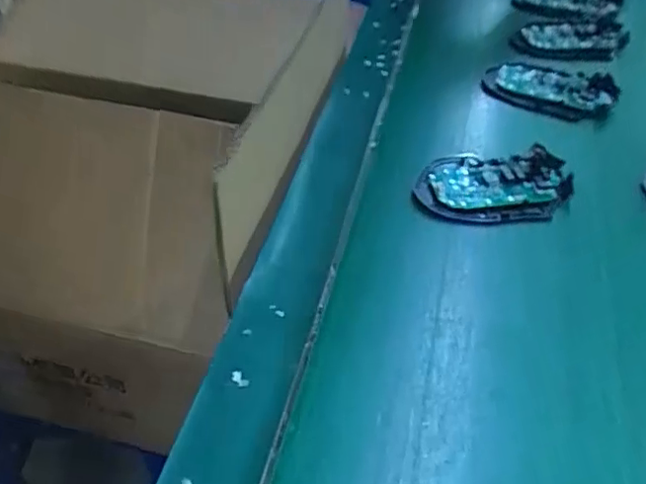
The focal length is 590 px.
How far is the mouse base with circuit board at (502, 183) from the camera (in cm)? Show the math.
Opposite edges: (412, 189), (573, 178)
Physical size: about 12.0 cm
Size in the image = sqrt((573 - 412)^2 + (189 - 178)^2) = 161 px
Depth = focal length * physical size / size in the image = 590 * 12.0 / 161 = 44.0 cm
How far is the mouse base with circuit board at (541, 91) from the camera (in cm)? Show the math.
Opposite edges: (481, 83), (617, 100)
Physical size: about 12.5 cm
Size in the image = sqrt((617 - 481)^2 + (100 - 83)^2) = 137 px
Depth = focal length * physical size / size in the image = 590 * 12.5 / 137 = 53.8 cm
